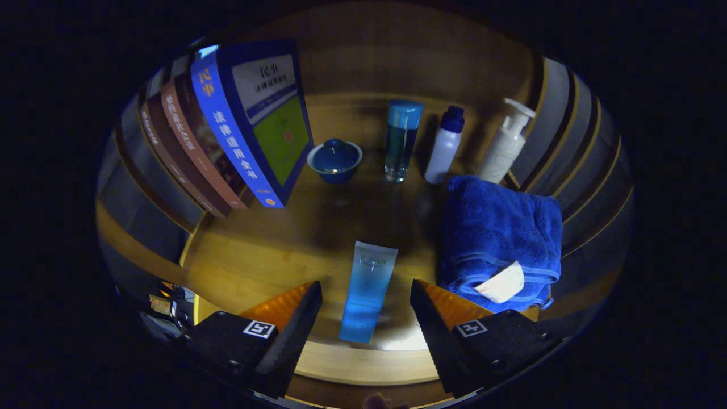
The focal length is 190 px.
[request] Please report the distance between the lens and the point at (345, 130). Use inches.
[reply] Estimated at 11.5 in.
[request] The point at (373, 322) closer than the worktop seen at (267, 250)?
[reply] Yep
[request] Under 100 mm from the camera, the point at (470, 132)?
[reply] Nope
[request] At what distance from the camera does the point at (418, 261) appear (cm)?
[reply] That's 20.2 cm.
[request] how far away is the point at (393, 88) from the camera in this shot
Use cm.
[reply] Close to 21.3 cm.
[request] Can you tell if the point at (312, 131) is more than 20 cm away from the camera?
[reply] Yep
